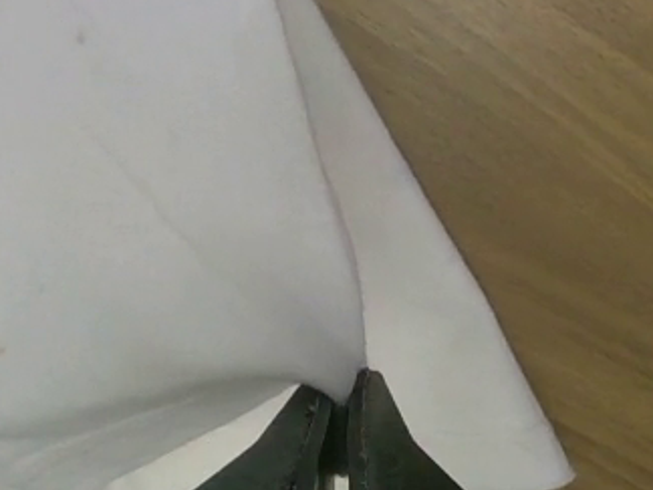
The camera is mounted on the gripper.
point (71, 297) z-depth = 19.0 centimeters
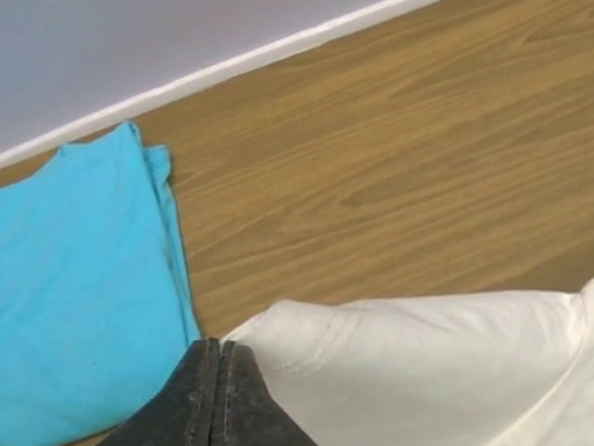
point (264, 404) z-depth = 9.9 centimeters
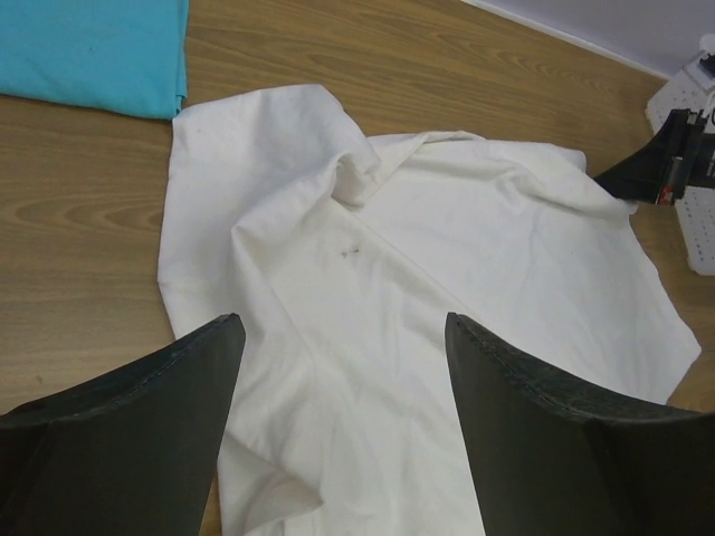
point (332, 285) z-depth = 34.8 centimeters
